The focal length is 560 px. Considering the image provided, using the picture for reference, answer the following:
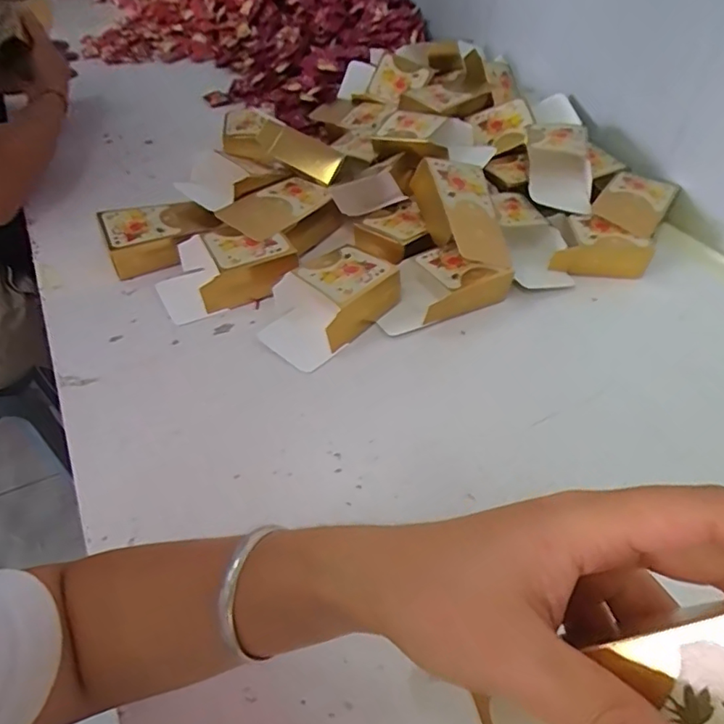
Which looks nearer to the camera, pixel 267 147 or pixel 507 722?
pixel 507 722

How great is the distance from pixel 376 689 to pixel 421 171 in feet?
1.53

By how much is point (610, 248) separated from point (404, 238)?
0.705ft

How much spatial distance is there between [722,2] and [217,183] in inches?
23.54

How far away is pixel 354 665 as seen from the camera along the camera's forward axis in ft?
1.08

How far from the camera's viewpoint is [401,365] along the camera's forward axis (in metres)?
0.51

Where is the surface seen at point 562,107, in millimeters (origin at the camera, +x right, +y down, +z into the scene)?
(266, -338, 741)

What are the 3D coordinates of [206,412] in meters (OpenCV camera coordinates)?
(-0.130, 0.042, 0.466)

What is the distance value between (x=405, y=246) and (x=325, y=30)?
679 millimetres

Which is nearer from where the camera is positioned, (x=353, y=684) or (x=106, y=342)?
(x=353, y=684)

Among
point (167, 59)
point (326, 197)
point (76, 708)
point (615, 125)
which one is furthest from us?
point (167, 59)

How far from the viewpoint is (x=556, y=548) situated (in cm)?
15.7

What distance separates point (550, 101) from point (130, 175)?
22.72 inches

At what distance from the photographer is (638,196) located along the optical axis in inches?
24.83

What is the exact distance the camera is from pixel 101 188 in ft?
2.37

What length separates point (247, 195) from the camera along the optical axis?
2.084ft

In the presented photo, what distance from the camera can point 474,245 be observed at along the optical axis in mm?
549

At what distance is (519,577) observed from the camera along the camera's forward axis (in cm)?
15.9

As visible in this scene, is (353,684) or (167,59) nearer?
(353,684)

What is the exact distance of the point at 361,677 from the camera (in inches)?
12.81

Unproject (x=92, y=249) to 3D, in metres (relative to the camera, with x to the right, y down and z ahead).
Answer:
(-0.294, -0.122, 0.609)

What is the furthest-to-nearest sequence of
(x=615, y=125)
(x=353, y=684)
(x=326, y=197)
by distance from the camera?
(x=615, y=125) > (x=326, y=197) > (x=353, y=684)

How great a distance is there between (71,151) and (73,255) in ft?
1.08
